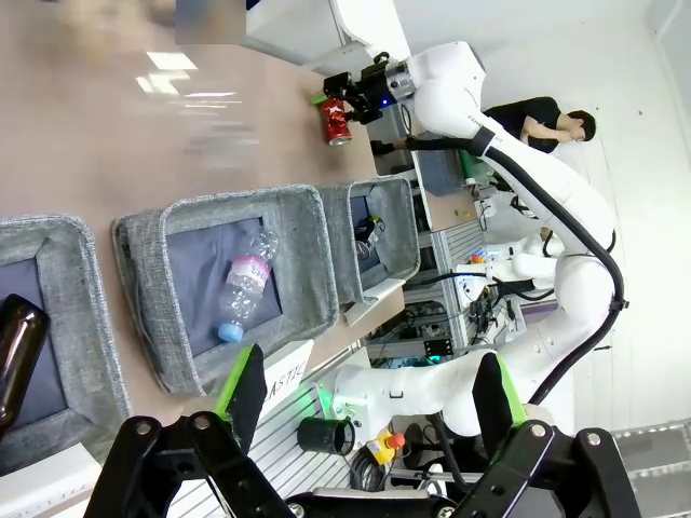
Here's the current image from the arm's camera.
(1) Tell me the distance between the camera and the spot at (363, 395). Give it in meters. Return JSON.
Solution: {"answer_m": 0.880}
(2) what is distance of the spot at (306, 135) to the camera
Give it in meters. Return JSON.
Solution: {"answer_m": 0.764}
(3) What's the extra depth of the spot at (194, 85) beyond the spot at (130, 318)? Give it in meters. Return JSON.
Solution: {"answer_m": 0.123}
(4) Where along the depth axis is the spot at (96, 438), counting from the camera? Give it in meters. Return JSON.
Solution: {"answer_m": 0.325}
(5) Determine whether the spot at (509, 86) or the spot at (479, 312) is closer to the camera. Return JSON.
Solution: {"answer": "spot at (479, 312)"}
